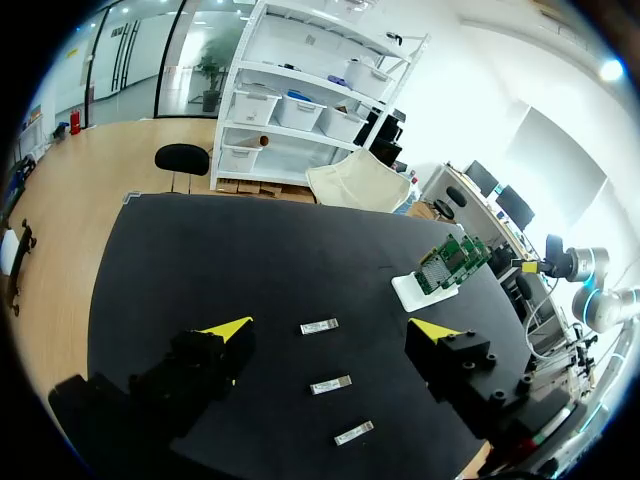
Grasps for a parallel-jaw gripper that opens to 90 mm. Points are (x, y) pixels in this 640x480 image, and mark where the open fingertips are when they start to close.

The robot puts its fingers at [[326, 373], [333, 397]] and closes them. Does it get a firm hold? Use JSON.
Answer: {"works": true}

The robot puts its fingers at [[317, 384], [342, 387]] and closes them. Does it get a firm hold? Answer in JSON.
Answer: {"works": false, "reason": "too_narrow"}

